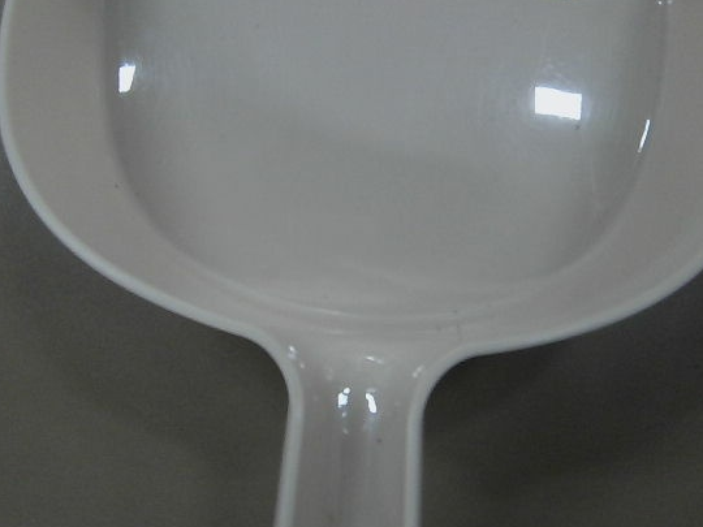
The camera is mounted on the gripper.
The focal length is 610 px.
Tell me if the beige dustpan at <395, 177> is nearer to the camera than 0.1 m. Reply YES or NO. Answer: NO
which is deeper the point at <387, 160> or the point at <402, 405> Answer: The point at <387, 160>
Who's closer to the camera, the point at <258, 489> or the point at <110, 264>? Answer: The point at <110, 264>
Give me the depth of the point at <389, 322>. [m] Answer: 0.197 m
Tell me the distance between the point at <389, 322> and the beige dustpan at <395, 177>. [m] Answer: 0.050 m
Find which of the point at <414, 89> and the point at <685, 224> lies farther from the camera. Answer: The point at <414, 89>
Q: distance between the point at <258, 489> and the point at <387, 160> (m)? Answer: 0.117 m
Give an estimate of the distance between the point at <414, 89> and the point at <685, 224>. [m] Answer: 0.098 m
